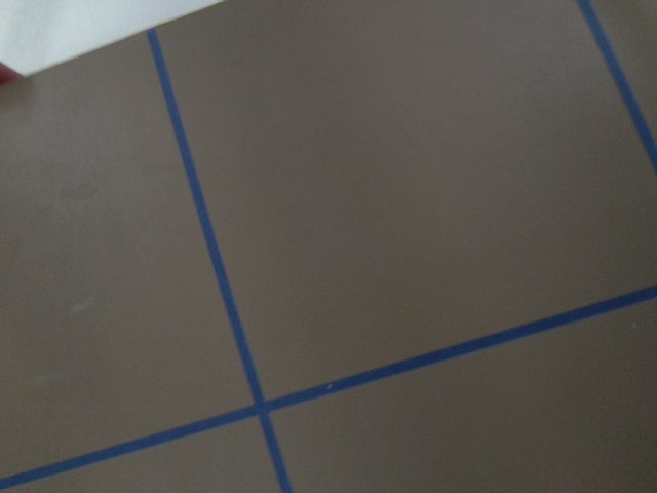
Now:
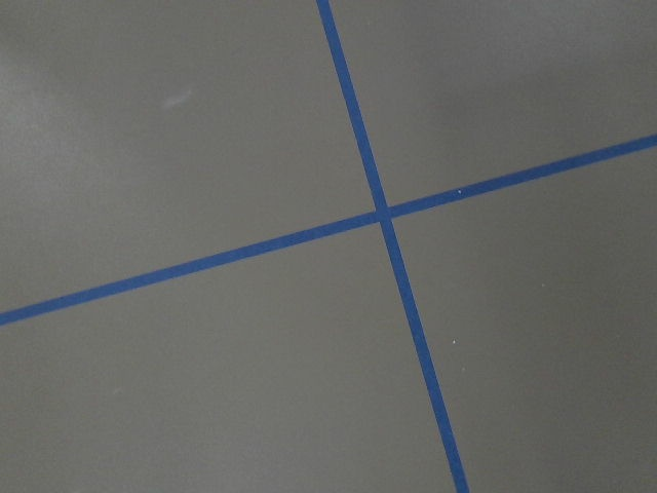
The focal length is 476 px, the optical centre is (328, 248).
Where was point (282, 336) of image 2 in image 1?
out of view
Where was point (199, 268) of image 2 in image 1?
out of view
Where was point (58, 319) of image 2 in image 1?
out of view
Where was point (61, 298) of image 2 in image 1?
out of view
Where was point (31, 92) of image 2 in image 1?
out of view
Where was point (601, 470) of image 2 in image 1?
out of view
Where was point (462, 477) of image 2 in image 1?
out of view
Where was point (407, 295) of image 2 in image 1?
out of view
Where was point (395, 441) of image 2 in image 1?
out of view
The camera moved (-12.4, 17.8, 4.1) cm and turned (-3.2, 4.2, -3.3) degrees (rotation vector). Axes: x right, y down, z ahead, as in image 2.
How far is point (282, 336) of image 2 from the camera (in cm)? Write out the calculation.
Match in image 1: out of view, so can't triangulate
Estimated depth ≈ 38.3 cm
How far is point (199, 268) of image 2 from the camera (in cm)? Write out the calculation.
Match in image 1: out of view, so can't triangulate
Estimated depth ≈ 38.5 cm
